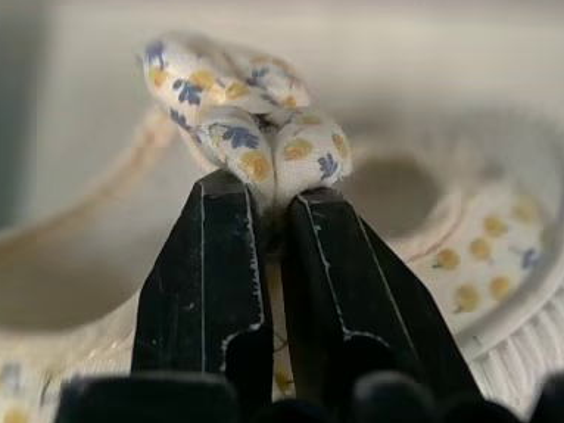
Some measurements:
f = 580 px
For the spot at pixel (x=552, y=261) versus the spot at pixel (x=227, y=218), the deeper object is the spot at pixel (x=552, y=261).
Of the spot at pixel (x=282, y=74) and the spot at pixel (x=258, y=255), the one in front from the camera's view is the spot at pixel (x=258, y=255).
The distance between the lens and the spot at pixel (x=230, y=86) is 110 mm.
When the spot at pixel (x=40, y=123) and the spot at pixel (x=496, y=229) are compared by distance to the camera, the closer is the spot at pixel (x=496, y=229).
